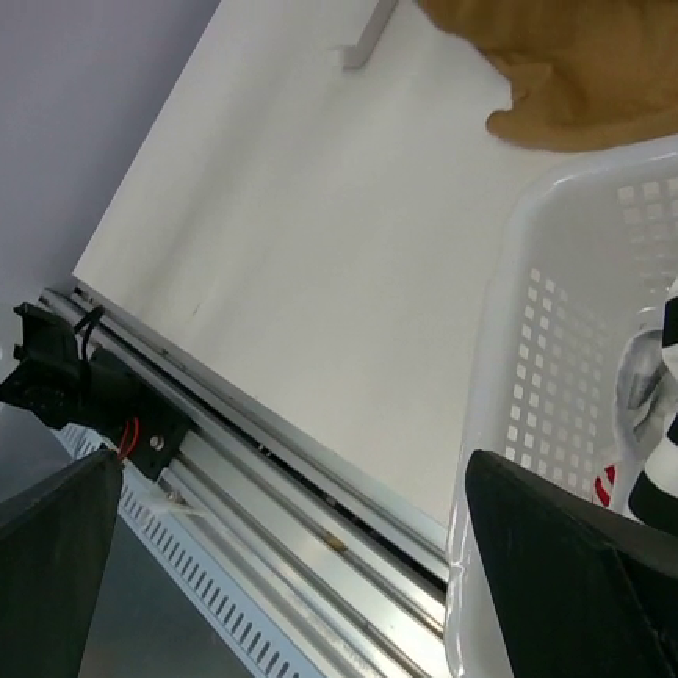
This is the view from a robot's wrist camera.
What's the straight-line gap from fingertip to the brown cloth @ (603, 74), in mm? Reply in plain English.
383 mm, roughly.
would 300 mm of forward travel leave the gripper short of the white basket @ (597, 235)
no
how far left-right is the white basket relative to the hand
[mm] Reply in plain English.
About 156 mm to the right, I think.
